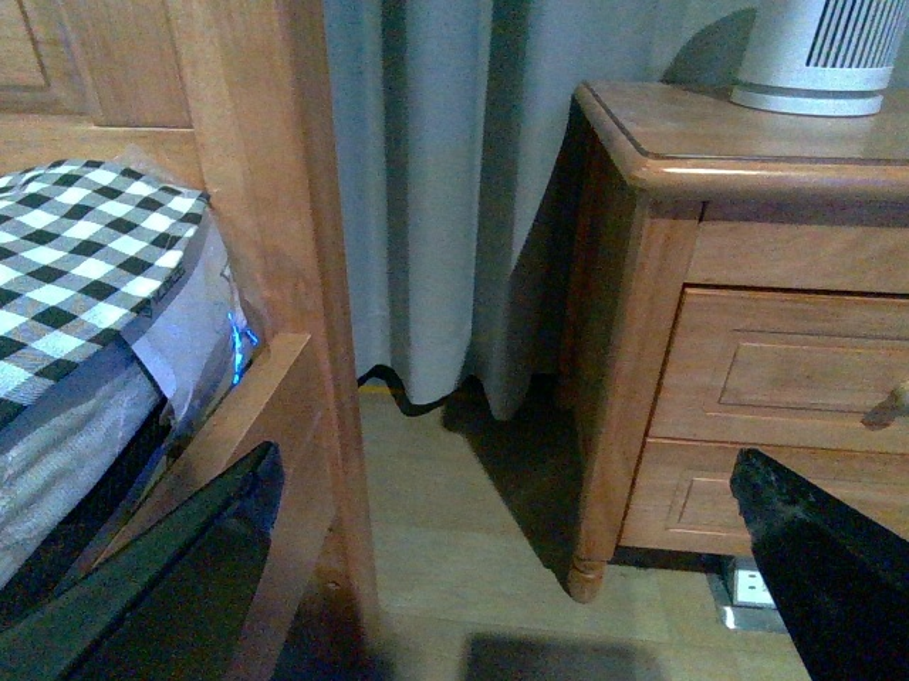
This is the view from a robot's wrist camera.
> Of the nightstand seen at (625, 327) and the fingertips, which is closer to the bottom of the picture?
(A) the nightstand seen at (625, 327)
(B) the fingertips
(B) the fingertips
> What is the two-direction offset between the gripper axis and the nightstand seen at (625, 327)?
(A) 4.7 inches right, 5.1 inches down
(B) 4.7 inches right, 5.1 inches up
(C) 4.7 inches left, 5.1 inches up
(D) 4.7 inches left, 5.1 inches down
(A) 4.7 inches right, 5.1 inches down
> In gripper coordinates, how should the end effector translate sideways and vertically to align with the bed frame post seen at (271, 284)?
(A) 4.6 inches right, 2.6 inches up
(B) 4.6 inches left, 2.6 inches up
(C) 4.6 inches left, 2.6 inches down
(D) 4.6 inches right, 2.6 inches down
(C) 4.6 inches left, 2.6 inches down
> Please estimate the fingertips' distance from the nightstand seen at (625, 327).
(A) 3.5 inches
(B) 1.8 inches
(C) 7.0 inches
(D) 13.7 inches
(D) 13.7 inches
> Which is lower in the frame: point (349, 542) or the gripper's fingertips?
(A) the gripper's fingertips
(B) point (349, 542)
(B) point (349, 542)
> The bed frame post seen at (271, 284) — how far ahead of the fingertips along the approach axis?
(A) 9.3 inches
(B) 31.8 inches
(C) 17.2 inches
(A) 9.3 inches
